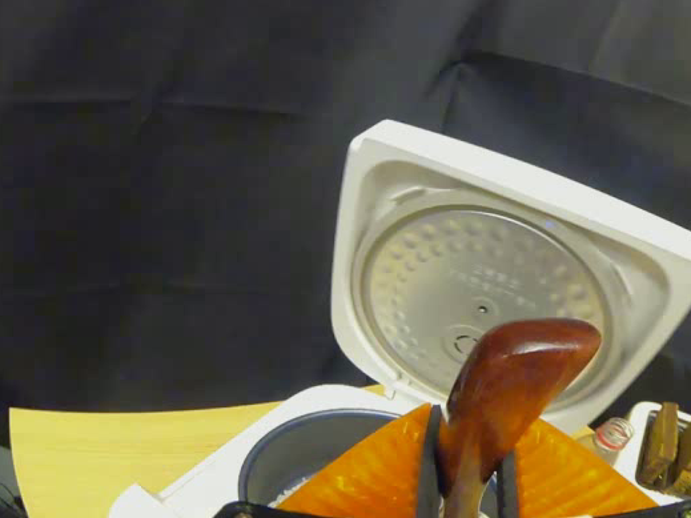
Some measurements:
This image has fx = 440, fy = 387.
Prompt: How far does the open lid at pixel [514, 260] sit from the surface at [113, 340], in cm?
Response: 96.0

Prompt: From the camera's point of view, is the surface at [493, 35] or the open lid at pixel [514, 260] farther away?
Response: surface at [493, 35]

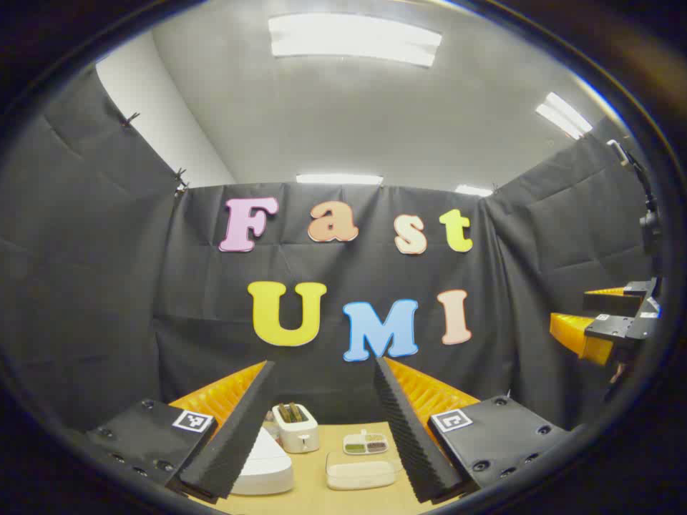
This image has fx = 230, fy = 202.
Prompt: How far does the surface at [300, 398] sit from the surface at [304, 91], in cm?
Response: 282.6

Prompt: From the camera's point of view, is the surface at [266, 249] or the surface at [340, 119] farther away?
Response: surface at [340, 119]

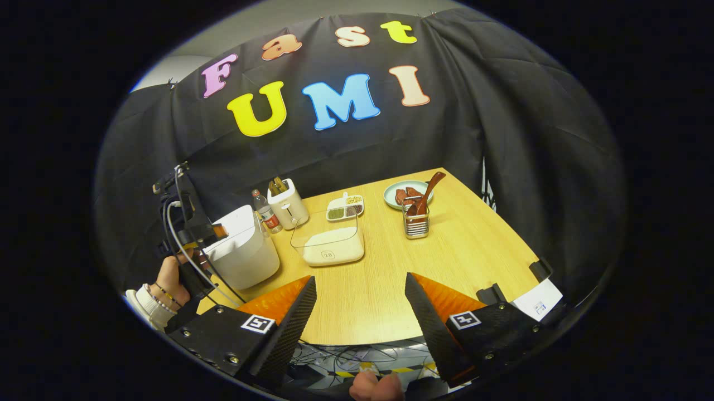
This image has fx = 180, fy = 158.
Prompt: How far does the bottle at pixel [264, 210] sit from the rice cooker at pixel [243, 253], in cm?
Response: 27.4

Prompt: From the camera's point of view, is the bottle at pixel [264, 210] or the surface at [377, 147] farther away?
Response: surface at [377, 147]

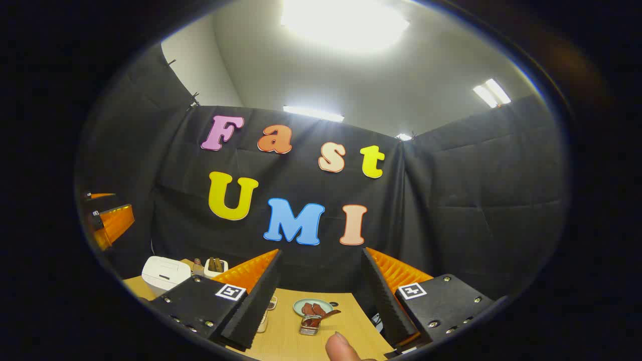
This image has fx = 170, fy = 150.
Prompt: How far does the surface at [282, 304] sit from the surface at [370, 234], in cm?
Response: 71.6

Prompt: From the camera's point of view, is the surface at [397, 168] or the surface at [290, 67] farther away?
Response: surface at [290, 67]

